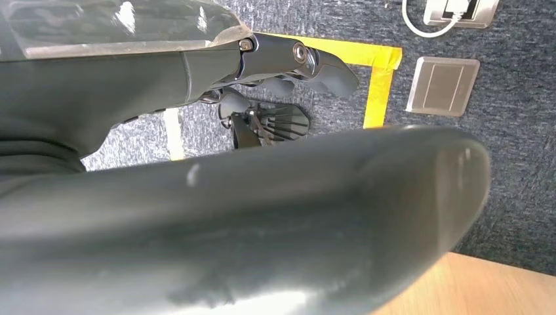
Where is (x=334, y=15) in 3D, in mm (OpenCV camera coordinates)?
(130, -334, 654)

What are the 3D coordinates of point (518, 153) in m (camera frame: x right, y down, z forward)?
(0.615, -0.015, 0.719)

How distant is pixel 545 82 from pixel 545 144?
0.527ft

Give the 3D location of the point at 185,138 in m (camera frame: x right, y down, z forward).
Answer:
(-0.289, -0.068, 0.893)

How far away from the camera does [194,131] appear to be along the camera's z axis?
0.88 meters

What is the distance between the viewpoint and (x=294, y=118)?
789 mm

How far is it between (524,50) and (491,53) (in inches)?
2.46

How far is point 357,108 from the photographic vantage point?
756mm

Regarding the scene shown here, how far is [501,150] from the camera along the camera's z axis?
0.72 meters

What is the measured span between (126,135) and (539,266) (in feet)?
4.54

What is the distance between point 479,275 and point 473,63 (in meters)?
0.63

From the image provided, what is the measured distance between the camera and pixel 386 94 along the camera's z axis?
2.367ft

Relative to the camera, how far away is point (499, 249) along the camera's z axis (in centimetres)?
87.5

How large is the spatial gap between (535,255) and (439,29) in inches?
30.00

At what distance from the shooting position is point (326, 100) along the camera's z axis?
76.3cm

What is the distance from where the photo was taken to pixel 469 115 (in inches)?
27.50

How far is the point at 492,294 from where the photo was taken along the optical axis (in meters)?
0.79

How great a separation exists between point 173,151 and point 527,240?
1.12 metres
